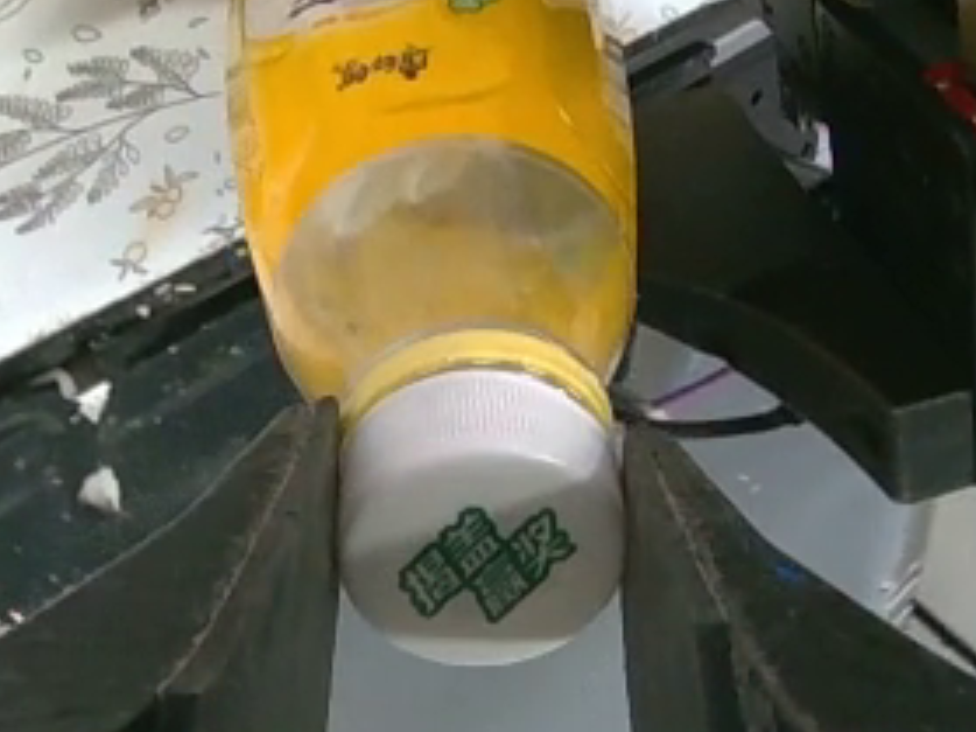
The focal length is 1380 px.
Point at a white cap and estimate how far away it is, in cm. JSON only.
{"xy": [481, 520], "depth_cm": 13.3}
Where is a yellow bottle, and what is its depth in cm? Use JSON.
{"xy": [428, 96], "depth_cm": 17.8}
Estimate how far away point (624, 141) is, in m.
0.195
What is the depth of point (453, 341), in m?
0.144
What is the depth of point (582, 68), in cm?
19.3
